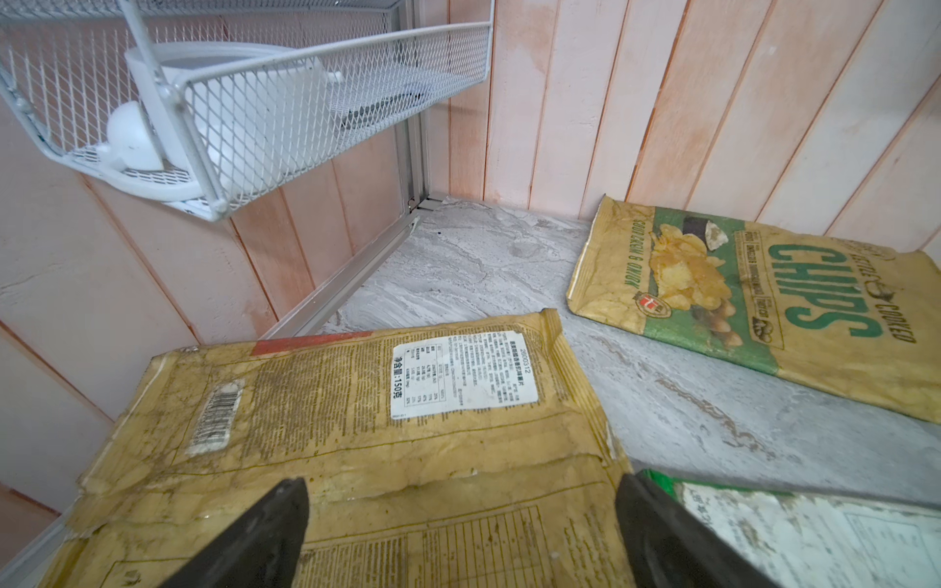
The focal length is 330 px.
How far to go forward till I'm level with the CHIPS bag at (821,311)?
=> The CHIPS bag at (821,311) is 0.167 m ahead.
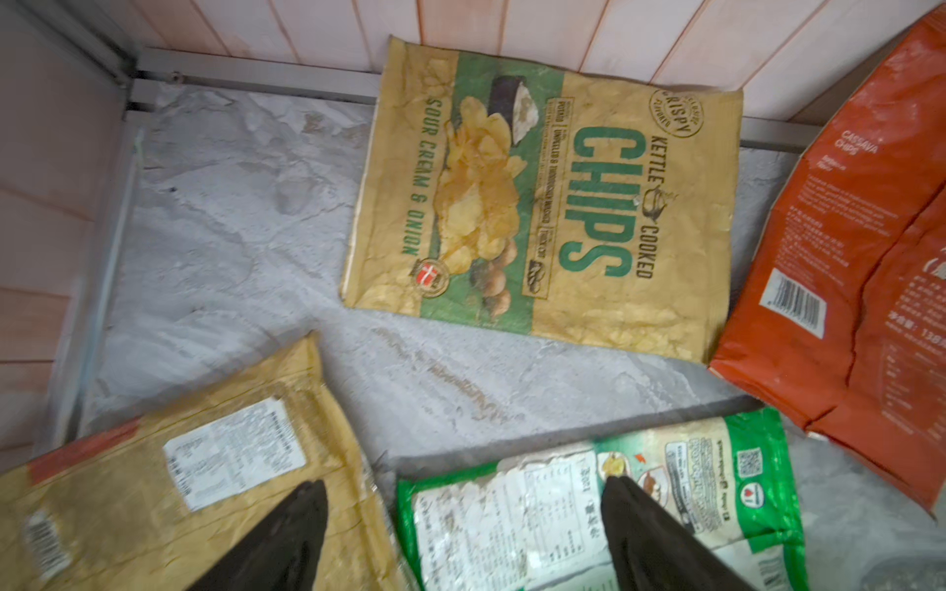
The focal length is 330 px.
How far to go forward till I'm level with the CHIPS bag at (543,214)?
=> The CHIPS bag at (543,214) is 0.206 m ahead.
